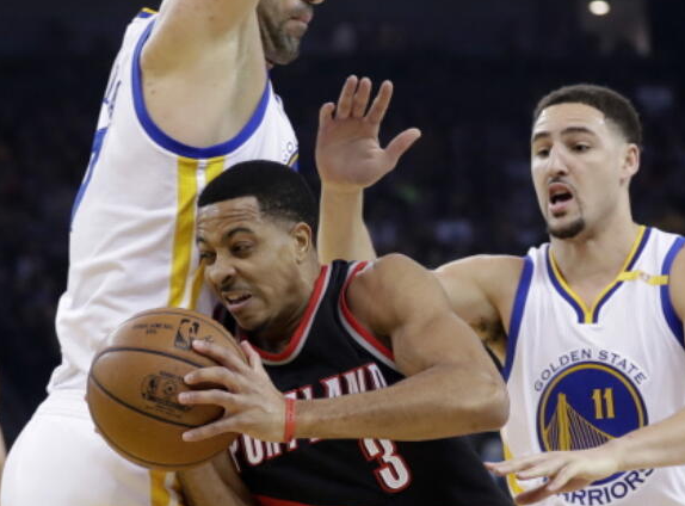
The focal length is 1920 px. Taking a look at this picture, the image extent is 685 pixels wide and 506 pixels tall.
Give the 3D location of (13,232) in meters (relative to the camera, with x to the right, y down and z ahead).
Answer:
(-3.65, -0.23, 21.15)

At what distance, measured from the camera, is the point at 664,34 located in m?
27.1

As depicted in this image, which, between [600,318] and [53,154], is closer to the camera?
[600,318]

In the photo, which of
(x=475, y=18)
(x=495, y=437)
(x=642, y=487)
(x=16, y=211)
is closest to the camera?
(x=642, y=487)

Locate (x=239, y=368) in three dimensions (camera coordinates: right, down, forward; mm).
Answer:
(-193, 215, 3568)

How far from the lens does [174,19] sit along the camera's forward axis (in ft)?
12.0

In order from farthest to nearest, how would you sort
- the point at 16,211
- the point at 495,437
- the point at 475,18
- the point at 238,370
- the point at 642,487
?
1. the point at 475,18
2. the point at 16,211
3. the point at 495,437
4. the point at 642,487
5. the point at 238,370

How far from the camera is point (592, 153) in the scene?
502cm

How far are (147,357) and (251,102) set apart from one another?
0.61 m

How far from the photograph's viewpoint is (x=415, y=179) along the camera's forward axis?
78.3 feet

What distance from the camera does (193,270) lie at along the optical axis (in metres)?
3.84

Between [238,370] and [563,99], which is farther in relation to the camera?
[563,99]

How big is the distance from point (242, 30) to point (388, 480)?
3.16ft

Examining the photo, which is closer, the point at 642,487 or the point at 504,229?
the point at 642,487

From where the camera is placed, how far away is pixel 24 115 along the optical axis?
78.7 feet

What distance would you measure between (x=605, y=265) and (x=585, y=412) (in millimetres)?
404

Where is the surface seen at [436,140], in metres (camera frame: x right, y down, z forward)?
(1.18, -1.43, 24.37)

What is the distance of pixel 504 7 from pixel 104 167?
23.6 meters

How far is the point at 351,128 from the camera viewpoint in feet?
15.3

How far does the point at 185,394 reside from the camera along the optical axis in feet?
11.4

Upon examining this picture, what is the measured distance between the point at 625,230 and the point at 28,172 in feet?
58.7

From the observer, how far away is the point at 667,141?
24924 mm

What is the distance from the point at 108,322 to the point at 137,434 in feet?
1.13
